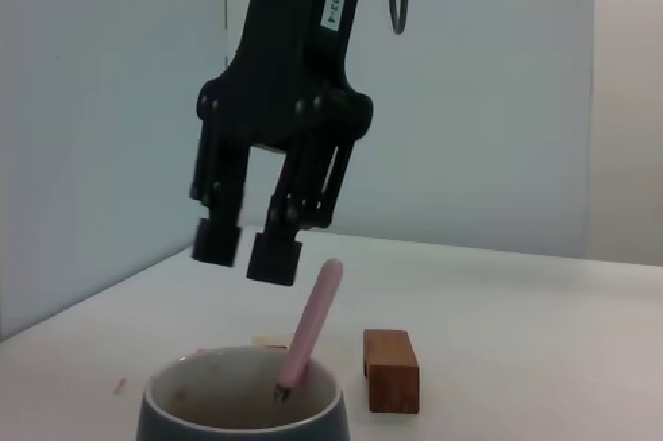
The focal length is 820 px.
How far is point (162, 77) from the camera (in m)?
0.83
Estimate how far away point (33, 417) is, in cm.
50.2
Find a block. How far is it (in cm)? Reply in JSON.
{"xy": [392, 372], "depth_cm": 49.1}
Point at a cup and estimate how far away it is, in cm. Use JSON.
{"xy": [215, 394], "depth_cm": 36.0}
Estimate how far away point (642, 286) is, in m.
0.74
